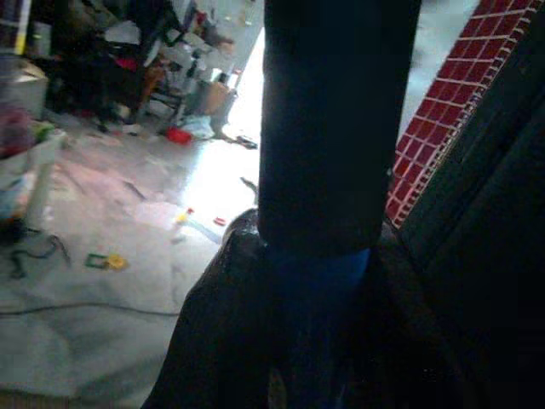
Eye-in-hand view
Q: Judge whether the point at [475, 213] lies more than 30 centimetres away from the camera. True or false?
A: true
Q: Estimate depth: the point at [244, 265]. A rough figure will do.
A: 7 centimetres
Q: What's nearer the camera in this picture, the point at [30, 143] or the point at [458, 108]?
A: the point at [458, 108]
